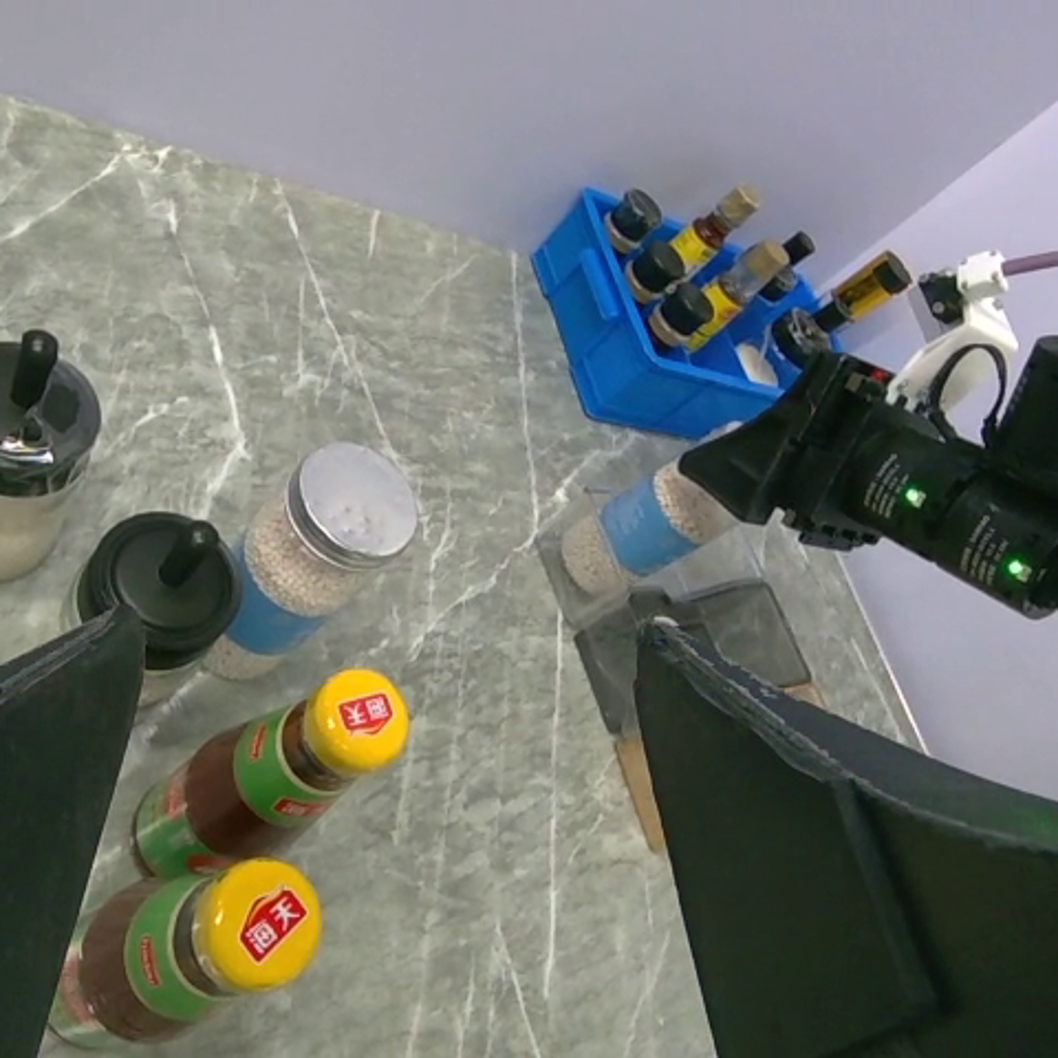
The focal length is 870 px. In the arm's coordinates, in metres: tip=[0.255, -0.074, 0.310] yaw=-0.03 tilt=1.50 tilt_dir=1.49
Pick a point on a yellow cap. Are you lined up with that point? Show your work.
Yellow cap: pixel (258, 924)
Where the gripper would land if lowered vertically: (40, 916)
Error right in the image ≈ 0.025 m
Error up in the image ≈ -0.028 m
Image right, in the arm's axes = (cos(yaw), sin(yaw)) = (cos(-0.03), sin(-0.03)) = (1.000, -0.030)
Image up, in the arm's axes = (-sin(yaw), cos(yaw)) = (0.030, 1.000)
Move = error right · image right + error up · image up = 0.025 · (1.000, -0.030) + (-0.028) · (0.030, 1.000) = (0.024, -0.029) m
Goal = tip + move = (0.255, -0.074) + (0.024, -0.029) = (0.279, -0.103) m
Length of the move = √(0.024² + (-0.029)²) = 0.038 m
Lined up (within 0.02 m)? 0.038 ≥ 0.02, so no
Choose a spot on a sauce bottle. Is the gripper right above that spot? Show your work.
Sauce bottle: pixel (263, 776)
Where the gripper would land if lowered vertically: (40, 916)
Error right in the image ≈ 0.039 m
Error up in the image ≈ 0.027 m
Image right, in the arm's axes = (cos(yaw), sin(yaw)) = (cos(-0.03), sin(-0.03)) = (1.000, -0.030)
Image up, in the arm's axes = (-sin(yaw), cos(yaw)) = (0.030, 1.000)
Move = error right · image right + error up · image up = 0.039 · (1.000, -0.030) + 0.027 · (0.030, 1.000) = (0.040, 0.026) m
Goal = tip + move = (0.255, -0.074) + (0.040, 0.026) = (0.295, -0.048) m
Length of the move = √(0.040² + 0.026²) = 0.048 m
Lined up (within 0.02 m)? 0.048 ≥ 0.02, so no
